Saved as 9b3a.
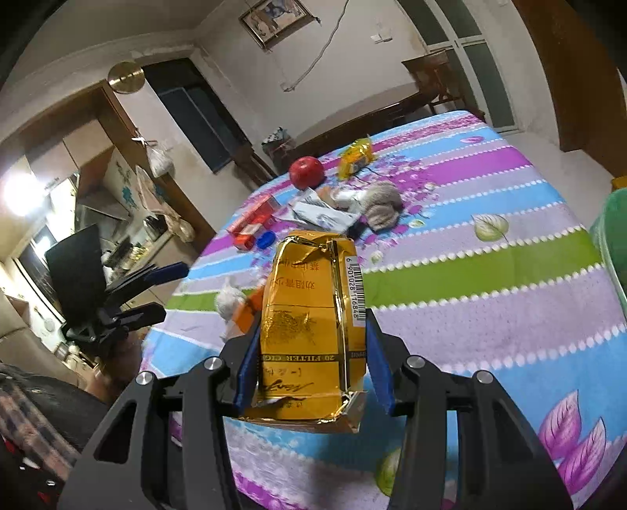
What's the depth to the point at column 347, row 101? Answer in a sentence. The point at column 347, row 101 sits about 182.1 cm away.
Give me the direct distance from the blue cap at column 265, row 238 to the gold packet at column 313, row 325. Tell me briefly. Around 35.2 cm.
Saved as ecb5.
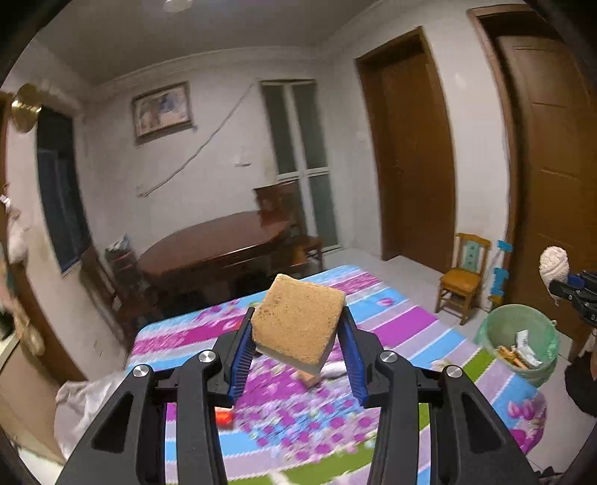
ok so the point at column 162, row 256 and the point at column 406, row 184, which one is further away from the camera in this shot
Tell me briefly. Probably the point at column 406, row 184.
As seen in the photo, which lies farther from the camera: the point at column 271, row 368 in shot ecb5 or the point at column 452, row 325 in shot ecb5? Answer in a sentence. It would be the point at column 452, row 325 in shot ecb5.
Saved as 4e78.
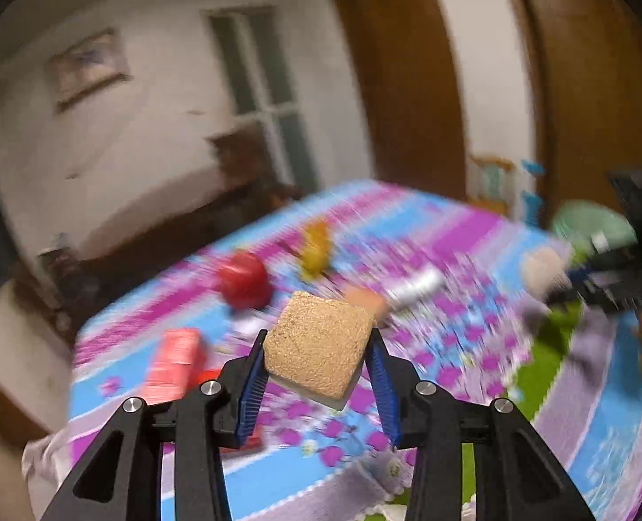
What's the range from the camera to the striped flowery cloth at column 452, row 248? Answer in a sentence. Its depth is about 34.8 cm.
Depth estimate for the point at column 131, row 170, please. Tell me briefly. Close to 151.8 cm.
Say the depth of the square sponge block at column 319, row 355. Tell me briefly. 8.8 cm or so.
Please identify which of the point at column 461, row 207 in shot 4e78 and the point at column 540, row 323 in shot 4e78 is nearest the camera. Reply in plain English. The point at column 540, row 323 in shot 4e78, by the look of it.
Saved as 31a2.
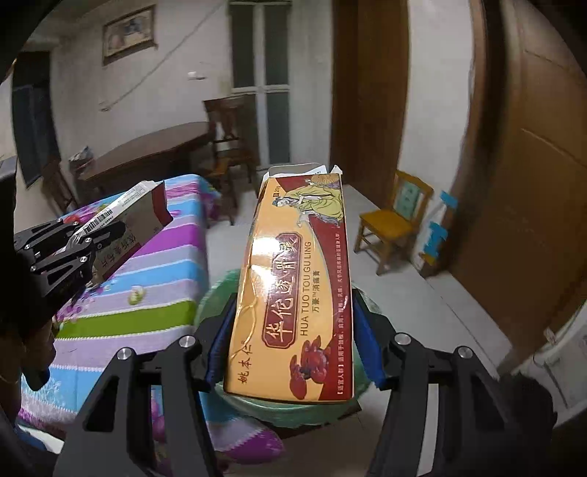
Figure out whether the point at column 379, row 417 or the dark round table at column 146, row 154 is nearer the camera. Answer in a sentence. The point at column 379, row 417 is closest.
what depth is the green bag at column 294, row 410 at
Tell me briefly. Approximately 17.3 cm.
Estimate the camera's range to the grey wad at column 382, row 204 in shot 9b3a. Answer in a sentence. It's 27.8 cm away.
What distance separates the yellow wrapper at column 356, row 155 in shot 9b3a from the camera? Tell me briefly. Around 45.1 cm.
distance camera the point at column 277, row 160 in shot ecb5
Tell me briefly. Somewhere near 215.1 cm.
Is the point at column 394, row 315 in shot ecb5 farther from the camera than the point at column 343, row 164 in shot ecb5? no
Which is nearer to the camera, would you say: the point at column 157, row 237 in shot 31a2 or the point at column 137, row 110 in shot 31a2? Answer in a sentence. The closer one is the point at column 157, row 237 in shot 31a2.
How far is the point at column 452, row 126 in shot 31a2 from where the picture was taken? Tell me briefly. Depth: 73.9 cm.
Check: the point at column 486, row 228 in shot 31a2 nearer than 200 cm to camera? yes
